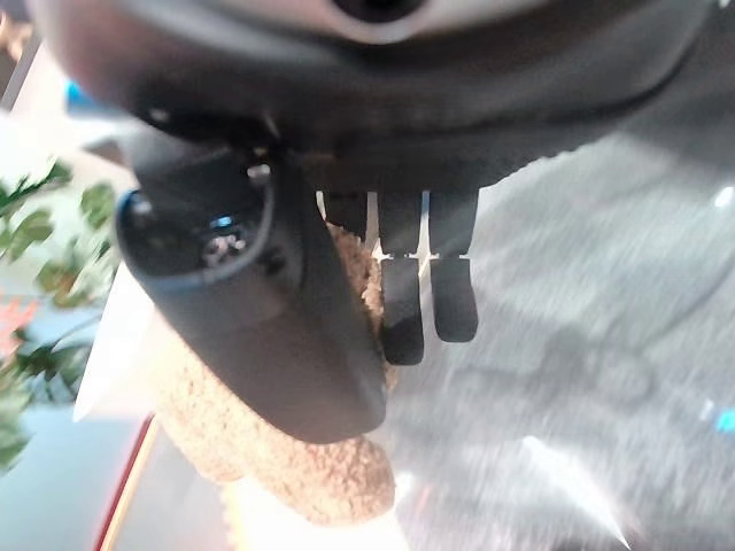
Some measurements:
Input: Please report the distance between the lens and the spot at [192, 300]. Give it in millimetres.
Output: 61 millimetres
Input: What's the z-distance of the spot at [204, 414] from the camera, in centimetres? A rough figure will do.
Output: 11 centimetres
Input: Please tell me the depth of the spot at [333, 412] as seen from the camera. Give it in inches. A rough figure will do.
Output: 4 inches
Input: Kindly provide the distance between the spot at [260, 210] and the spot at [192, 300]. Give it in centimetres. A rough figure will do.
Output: 2 centimetres
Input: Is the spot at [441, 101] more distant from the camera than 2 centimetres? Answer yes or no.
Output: yes
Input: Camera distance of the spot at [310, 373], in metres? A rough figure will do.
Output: 0.08 metres
